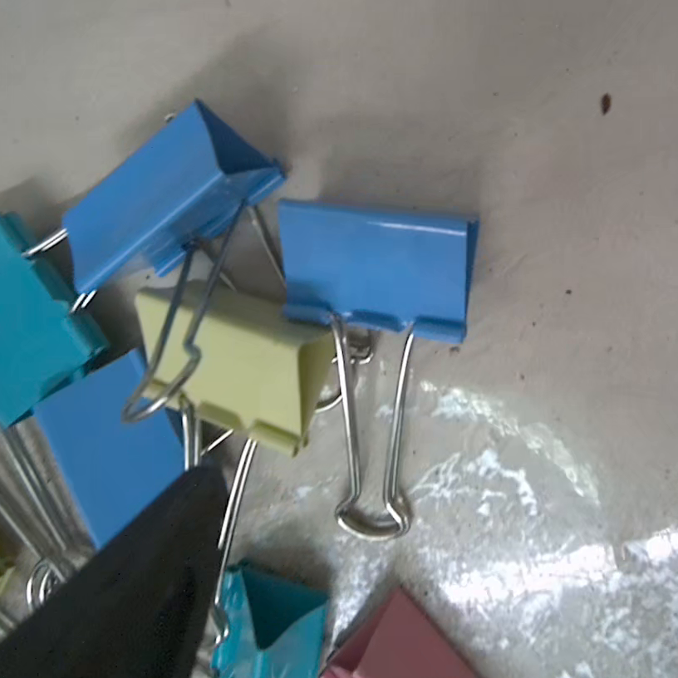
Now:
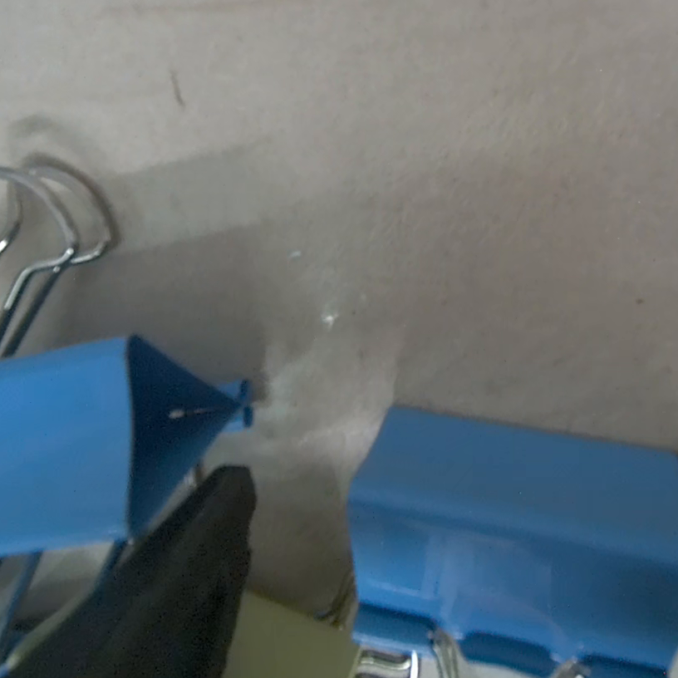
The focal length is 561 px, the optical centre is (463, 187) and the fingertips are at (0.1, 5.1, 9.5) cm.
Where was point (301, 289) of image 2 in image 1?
[300, 110]
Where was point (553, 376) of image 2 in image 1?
[449, 146]
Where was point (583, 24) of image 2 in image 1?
out of view
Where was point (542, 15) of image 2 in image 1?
out of view
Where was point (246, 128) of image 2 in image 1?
[266, 16]
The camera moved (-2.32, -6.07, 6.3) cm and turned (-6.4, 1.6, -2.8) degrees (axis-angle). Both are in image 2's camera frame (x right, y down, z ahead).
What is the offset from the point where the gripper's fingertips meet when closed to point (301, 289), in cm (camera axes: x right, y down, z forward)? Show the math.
Match in image 1: (300, 110)
Lens distortion: small
Without the rotation = (300, 110) rotated by (6.4, -1.6, 2.8) degrees = (285, 35)
Disparity in y = 35 - 289 = -254 px
Pixels from centre = 35 - 187 = -152 px
Depth = (focal length × move down - pixels from centre × move ahead) / disparity = (561 × (-6.07) - (-152) × 6.3) / (-254) = (-3405.27 - (-957.6)) / (-254) = -2447.67 / (-254) = 9.6 cm
Right of the camera ≈ -2.8 cm
Down from the camera ≈ 1.6 cm
Offset = (right, down, depth) - fingertips = (-2.8, 1.6, 9.6) - (0.1, 5.1, 9.5) = (-2.9, -3.5, 0.1) cm
Would closing now pinch that exact spot? no
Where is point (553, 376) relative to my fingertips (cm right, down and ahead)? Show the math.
Match in image 1: (449, 146)
Lens distortion: small
Without the rotation = (449, 146) rotated by (6.4, -1.6, 2.8) degrees = (437, 81)
Disparity in y = 81 - 376 = -295 px
Pixels from centre = 81 - 187 = -106 px
Depth = (focal length × move down - pixels from centre × move ahead) / disparity = (561 × (-6.07) - (-106) × 6.3) / (-295) = (-3405.27 - (-667.8)) / (-295) = -2737.47 / (-295) = 9.3 cm
Right of the camera ≈ 1.5 cm
Down from the camera ≈ 2.9 cm
Offset = (right, down, depth) - fingertips = (1.5, 2.9, 9.3) - (0.1, 5.1, 9.5) = (1.4, -2.2, -0.2) cm
Would closing now pinch that exact spot? no
